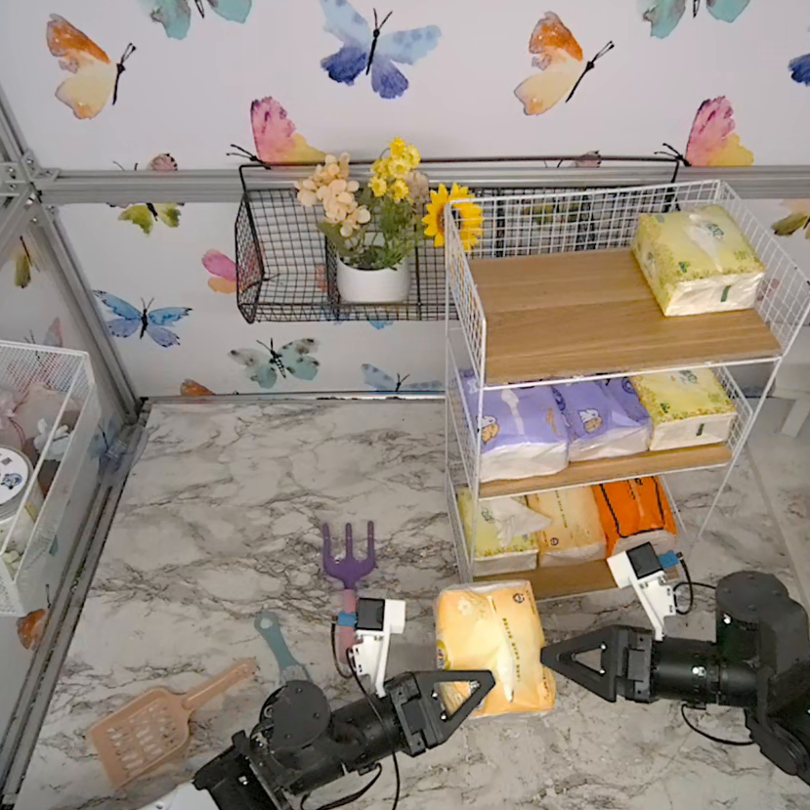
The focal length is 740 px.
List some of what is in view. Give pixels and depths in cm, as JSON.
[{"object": "pale yellow tissue pack bottom", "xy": [490, 524], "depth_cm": 100.0}, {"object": "purple garden fork toy", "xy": [350, 570], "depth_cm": 102.6}, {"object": "flower pot with yellow flowers", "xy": [368, 220], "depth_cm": 86.7}, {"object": "green tissue pack middle shelf", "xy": [697, 408], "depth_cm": 80.1}]
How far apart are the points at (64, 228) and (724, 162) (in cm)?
89.1
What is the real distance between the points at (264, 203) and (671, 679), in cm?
74.6
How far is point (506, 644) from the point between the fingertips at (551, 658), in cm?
5.8
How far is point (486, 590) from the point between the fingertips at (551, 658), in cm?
9.2
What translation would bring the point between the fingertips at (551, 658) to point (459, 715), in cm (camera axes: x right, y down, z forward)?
-9.1, 4.0, -5.0
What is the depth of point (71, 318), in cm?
108.2
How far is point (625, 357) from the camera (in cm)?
69.8
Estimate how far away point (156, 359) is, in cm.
120.2
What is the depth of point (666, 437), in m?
0.81
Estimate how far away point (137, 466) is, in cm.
115.0
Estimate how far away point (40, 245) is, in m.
1.00
